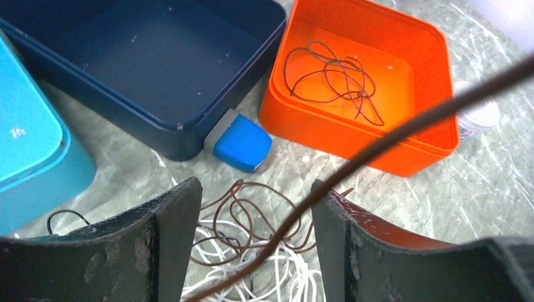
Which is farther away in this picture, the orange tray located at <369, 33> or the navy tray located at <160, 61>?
the orange tray
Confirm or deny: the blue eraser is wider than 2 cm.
yep
